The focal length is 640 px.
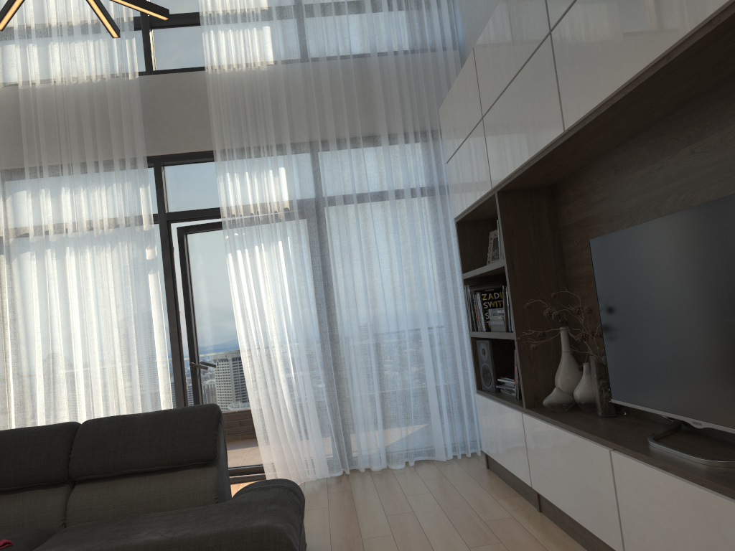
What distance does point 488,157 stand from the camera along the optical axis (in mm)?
3391

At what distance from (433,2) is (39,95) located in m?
2.96

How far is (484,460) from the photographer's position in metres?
4.48

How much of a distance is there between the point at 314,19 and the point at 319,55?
11.0 inches

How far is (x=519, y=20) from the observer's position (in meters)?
2.73

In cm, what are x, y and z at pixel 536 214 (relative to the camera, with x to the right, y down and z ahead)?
(90, -32, 338)

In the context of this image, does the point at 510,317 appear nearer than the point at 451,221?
Yes

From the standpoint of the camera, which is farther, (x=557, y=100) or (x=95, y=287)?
(x=95, y=287)

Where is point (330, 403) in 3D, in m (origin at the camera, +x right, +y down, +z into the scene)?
(-0.27, 0.93, 4.62)

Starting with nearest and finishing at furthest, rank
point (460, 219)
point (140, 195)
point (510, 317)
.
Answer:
point (510, 317), point (460, 219), point (140, 195)

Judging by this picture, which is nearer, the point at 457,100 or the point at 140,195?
the point at 457,100

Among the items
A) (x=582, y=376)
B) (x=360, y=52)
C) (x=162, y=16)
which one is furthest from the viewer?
(x=360, y=52)

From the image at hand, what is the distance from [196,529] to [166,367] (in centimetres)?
237

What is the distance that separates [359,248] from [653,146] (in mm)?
2535

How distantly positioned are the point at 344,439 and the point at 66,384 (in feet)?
6.47

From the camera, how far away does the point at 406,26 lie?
189 inches

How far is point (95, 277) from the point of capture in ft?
15.0

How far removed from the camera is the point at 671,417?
2.23 metres

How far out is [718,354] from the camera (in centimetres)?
194

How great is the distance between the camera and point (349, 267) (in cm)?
460

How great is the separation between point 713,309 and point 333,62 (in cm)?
354

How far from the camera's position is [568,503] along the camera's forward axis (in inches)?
110

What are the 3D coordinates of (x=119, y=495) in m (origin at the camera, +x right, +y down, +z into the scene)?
(-1.07, 0.95, 2.75)
